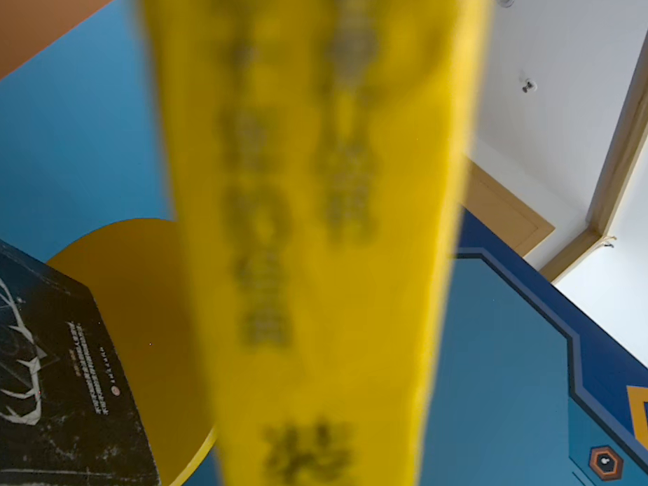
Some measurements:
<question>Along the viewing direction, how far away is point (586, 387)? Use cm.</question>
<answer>Looks like 73.8 cm.</answer>
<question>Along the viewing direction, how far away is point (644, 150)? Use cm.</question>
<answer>Looks like 190.0 cm.</answer>
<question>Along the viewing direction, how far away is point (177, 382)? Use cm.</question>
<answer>Looks like 30.8 cm.</answer>
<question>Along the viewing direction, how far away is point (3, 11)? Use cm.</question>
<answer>Looks like 41.8 cm.</answer>
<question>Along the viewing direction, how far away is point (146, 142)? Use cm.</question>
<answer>Looks like 58.1 cm.</answer>
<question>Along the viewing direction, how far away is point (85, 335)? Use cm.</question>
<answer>Looks like 29.9 cm.</answer>
